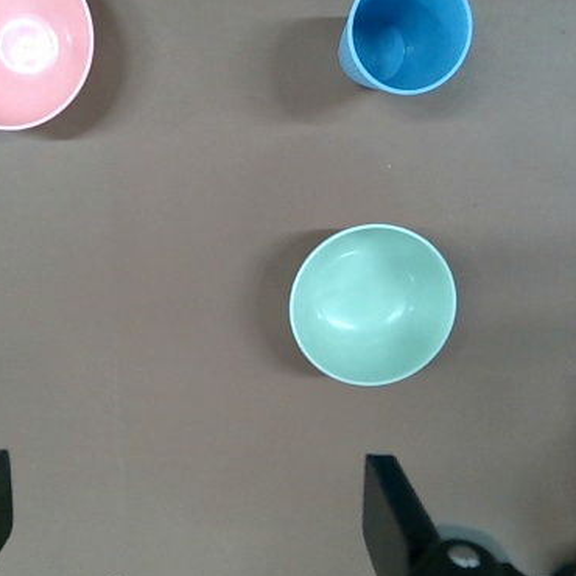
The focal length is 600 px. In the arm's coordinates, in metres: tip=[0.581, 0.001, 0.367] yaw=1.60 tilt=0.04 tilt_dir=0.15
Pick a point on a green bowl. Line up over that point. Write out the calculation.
Green bowl: pixel (372, 293)
Where the gripper would land: (214, 251)
Gap right in the image ≈ 0.141 m
Gap up in the image ≈ -0.039 m
Image right, in the arm's axes = (cos(yaw), sin(yaw)) = (cos(1.60), sin(1.60)) = (-0.029, 1.000)
Image up, in the arm's axes = (-sin(yaw), cos(yaw)) = (-1.000, -0.029)
Move = gap right * image right + gap up * image up = 0.141 * (-0.029, 1.000) + (-0.039) * (-1.000, -0.029) = (0.035, 0.142) m
New position = tip + move = (0.581, 0.001) + (0.035, 0.142) = (0.616, 0.143) m
Length of the move = sqrt(0.035^2 + 0.142^2) = 0.146 m
Lined up before the move (within 0.02 m)? 0.146 >= 0.02, so no
